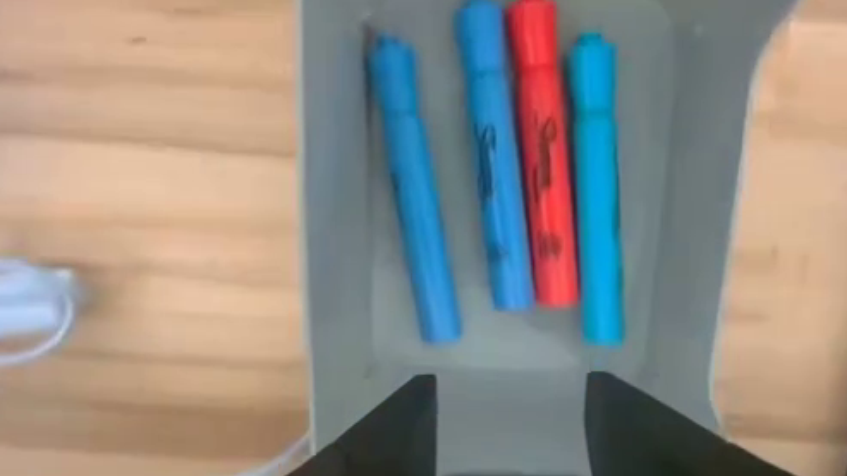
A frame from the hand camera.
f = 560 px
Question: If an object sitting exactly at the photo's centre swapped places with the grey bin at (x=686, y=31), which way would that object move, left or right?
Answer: Right

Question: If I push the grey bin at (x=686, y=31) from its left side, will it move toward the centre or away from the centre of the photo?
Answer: Away from the centre

